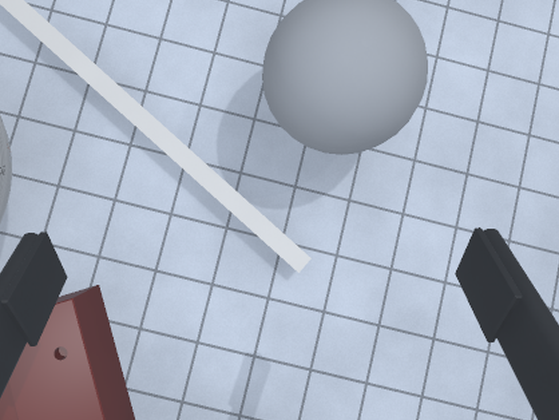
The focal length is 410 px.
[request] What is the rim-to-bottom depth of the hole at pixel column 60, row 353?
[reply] 0.4 centimeters.
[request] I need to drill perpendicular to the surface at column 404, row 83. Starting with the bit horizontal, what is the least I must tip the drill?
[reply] 53 deg.
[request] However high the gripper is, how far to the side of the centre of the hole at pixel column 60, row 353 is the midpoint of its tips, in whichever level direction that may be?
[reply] 8.7 centimeters.
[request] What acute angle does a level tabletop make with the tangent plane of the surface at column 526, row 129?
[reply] 0 deg.
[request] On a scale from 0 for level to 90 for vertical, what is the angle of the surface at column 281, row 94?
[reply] 66 deg.
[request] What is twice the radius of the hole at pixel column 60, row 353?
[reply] 0.5 centimeters.
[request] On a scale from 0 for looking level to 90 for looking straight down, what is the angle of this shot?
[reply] 84 deg.
